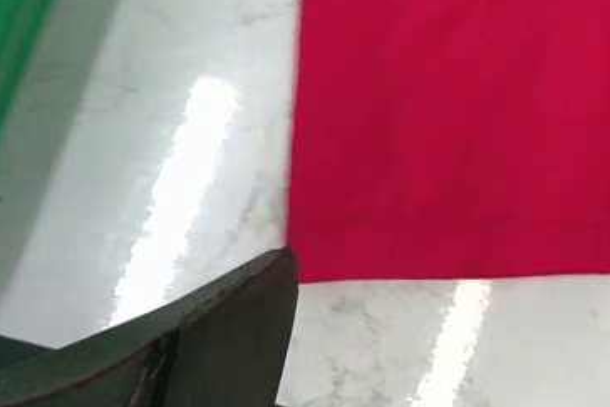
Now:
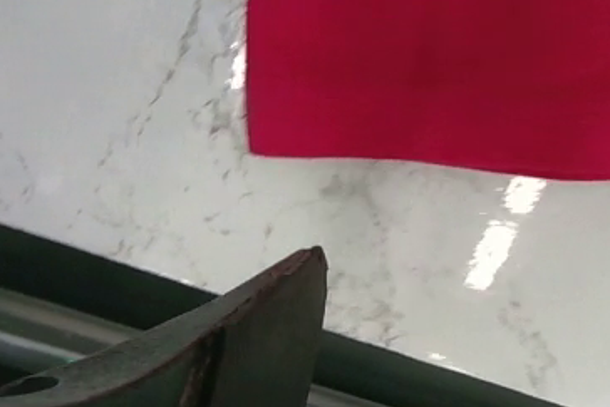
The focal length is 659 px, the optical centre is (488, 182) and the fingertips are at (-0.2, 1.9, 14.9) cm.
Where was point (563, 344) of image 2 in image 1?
out of view
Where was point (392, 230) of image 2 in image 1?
[381, 333]
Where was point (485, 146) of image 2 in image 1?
[438, 260]
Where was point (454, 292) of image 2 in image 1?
[426, 376]
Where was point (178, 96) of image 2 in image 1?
[238, 250]
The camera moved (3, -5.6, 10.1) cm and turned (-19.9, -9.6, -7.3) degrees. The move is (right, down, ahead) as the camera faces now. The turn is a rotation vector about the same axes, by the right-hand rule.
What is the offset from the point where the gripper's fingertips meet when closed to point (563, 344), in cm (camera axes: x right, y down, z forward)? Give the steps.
Match in image 1: out of view, so can't triangulate
Depth by eye ≈ 22.4 cm
Right of the camera = (x − centre x) × depth / focal length = (563 − 488) × 22.4 / 659 = 2.5 cm
Down from the camera = (y − centre y) × depth / focal length = (344 − 182) × 22.4 / 659 = 5.5 cm
Offset = (right, down, depth) − fingertips = (2.5, 5.5, 22.4) − (-0.2, 1.9, 14.9) = (2.7, 3.6, 7.5) cm
Would closing now pinch that exact spot? no
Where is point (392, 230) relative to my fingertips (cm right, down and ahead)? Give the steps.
Match in image 1: (381, 333)
Lens distortion: small
With the camera's turn undone = (381, 333) rotated by (19.9, 9.6, 7.3) degrees = (491, 93)
Shift in y = 93 − 230 = -137 px
Pixels from centre = 93 − 182 = -89 px
Depth = (focal length × move down − pixels from centre × move ahead) / shift = (659 × (-5.6) − (-89) × 10.1) / (-137) = (-3690.4 − (-898.9)) / (-137) = -2791.5 / (-137) = 20.4 cm
Right of the camera = (x − centre x) × depth / focal length = (392 − 488) × 20.4 / 659 = -3.0 cm
Down from the camera = (y − centre y) × depth / focal length = (230 − 182) × 20.4 / 659 = 1.5 cm
Offset = (right, down, depth) − fingertips = (-3.0, 1.5, 20.4) − (-0.2, 1.9, 14.9) = (-2.8, -0.4, 5.5) cm
Would closing now pinch that exact spot? no
